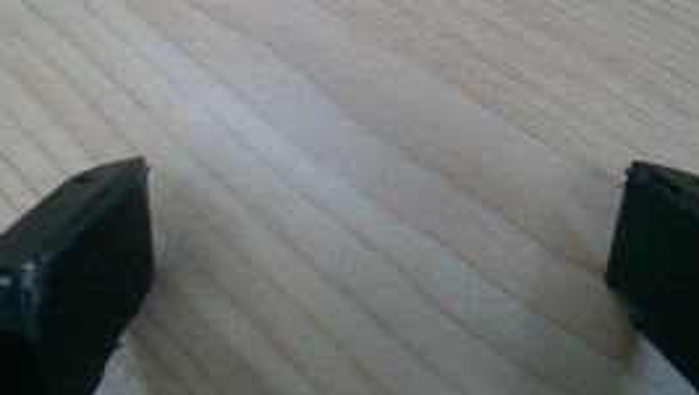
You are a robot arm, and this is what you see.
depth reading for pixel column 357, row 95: 13.5 cm
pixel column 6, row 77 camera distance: 13.4 cm
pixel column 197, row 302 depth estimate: 11.3 cm
